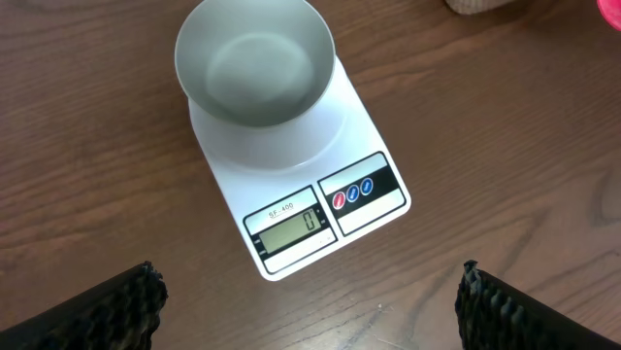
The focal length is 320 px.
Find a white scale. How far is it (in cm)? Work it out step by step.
Location: (309, 179)
Edge pixels: (223, 195), (371, 121)
Apparent span = √((371 − 223)² + (195 − 121)²) = 165 px
Real span ≈ 15.0 cm
Distance from the camera = focal length × real span / apparent span = 320 × 15.0 / 165 = 29.1 cm
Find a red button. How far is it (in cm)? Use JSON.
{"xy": [340, 197], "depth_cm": 28.5}
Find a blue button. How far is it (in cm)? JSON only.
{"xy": [367, 183], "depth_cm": 28.9}
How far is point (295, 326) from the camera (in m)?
0.279
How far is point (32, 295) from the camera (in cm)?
26.9
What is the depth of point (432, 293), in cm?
29.4
